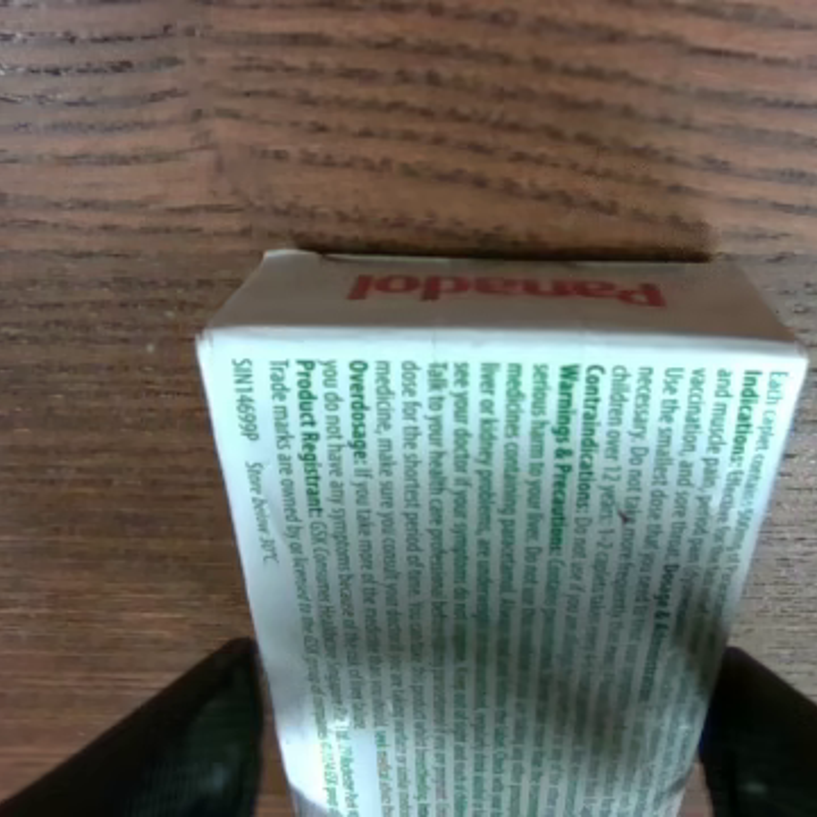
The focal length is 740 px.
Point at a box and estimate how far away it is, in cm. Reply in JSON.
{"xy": [500, 423], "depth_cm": 6.4}
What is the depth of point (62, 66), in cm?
7.1
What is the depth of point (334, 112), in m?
0.07
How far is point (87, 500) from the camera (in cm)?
9.8
